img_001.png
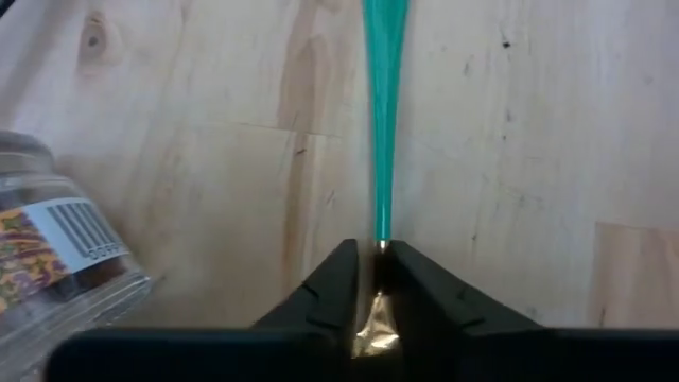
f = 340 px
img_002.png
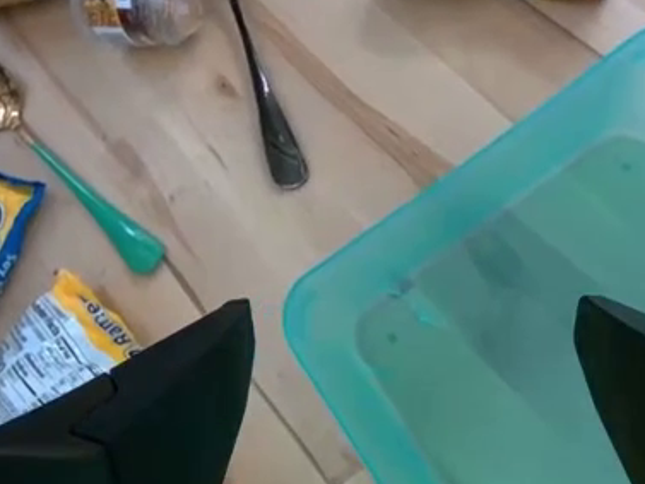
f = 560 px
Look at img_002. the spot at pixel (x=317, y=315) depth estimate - 261 millimeters
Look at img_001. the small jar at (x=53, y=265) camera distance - 66 millimeters
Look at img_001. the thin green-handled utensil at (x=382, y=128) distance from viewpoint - 98 millimeters
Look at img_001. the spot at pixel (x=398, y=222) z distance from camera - 99 millimeters
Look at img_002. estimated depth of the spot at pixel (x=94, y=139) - 328 millimeters
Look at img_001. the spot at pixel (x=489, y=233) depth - 101 millimeters
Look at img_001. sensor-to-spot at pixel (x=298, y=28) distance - 98 millimeters
